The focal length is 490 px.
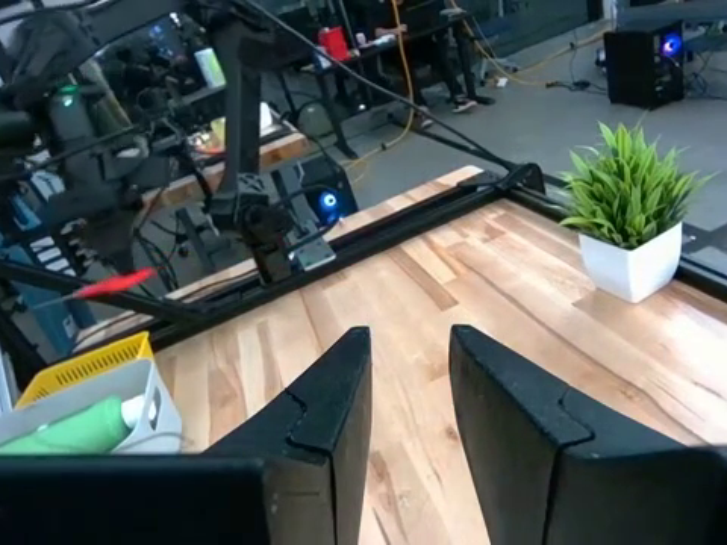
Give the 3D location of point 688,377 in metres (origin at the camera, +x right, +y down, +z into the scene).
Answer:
(0.268, 0.087, 0.398)

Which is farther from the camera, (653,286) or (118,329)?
(118,329)

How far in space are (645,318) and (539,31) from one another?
6.059m

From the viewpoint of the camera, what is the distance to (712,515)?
0.121 ft

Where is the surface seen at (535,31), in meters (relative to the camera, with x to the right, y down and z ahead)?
(1.961, -2.752, 5.531)

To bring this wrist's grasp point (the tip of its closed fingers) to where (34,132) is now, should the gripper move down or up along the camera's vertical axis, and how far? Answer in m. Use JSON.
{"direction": "up", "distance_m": 0.160}

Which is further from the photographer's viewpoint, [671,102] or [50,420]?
[671,102]

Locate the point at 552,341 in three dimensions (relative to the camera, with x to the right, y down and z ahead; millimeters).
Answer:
(186, 68, 482)

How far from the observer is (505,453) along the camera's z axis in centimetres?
7.7

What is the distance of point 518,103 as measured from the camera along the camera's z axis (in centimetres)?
474.9

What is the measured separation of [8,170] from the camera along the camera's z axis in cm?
49.6

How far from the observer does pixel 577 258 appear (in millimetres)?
590

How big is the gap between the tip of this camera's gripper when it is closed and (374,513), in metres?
0.321

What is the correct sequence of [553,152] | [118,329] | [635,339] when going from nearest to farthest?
[635,339] < [118,329] < [553,152]

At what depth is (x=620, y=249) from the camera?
1.502 feet

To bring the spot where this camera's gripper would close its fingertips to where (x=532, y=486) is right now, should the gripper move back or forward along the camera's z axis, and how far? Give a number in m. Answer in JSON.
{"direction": "back", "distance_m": 0.041}

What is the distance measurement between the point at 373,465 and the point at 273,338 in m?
0.271

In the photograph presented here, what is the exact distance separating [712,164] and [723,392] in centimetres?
297.4

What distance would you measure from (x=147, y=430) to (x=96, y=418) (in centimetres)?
5.2

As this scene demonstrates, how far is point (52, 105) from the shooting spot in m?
0.503

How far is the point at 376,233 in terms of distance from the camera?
2.612 feet

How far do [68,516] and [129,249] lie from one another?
57.2 centimetres

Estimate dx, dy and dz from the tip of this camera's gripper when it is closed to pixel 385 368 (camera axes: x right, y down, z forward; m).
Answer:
(0.011, 0.084, 0.417)

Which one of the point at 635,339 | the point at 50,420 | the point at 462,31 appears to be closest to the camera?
the point at 635,339

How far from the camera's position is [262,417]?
6.8cm

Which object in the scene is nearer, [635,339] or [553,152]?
[635,339]

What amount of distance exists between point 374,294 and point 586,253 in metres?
0.272
